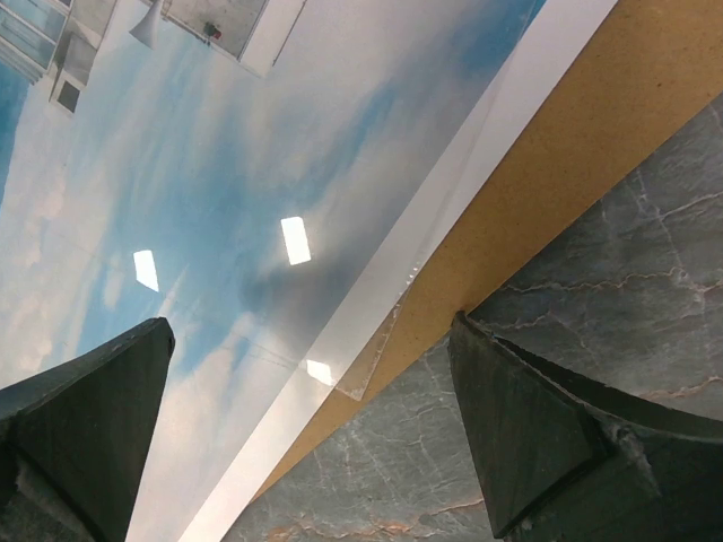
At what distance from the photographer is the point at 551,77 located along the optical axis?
0.133 metres

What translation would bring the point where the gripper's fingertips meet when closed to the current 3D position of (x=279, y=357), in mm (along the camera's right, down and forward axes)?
(-13, 14, 25)

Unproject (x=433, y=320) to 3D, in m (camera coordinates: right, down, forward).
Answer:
(0.022, 0.015, 0.156)

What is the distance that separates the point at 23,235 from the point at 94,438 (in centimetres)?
15.3

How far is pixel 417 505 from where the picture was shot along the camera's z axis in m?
0.170

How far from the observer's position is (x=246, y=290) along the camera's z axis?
172 millimetres

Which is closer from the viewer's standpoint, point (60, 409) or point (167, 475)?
point (60, 409)

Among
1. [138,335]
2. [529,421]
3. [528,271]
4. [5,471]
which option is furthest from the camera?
[528,271]

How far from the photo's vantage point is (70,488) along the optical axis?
8.2cm

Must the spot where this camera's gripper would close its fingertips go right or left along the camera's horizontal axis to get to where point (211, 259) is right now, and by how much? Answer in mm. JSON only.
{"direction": "left", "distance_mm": 38}

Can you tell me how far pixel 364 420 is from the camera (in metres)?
0.170

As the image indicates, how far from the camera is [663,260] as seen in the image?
0.136 metres

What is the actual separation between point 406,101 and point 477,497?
0.419 ft

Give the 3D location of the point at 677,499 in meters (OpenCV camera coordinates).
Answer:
(0.037, 0.027, 0.061)

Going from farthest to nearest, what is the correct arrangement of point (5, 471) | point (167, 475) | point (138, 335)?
point (167, 475)
point (138, 335)
point (5, 471)

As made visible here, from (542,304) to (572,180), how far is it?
3.6 cm

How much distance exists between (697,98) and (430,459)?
12.6cm

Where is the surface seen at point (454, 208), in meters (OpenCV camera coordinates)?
(0.027, -0.018, 0.146)

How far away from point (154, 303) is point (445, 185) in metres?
0.119

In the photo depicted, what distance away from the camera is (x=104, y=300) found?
19.3cm

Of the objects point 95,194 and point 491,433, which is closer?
point 491,433

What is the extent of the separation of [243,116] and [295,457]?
0.124m

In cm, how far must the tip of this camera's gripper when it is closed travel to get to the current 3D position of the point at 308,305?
1.8

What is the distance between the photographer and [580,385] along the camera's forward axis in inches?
3.75

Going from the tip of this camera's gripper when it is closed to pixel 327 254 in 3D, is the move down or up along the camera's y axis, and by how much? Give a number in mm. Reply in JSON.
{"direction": "up", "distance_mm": 23}

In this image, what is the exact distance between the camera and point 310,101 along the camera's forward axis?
0.152 m
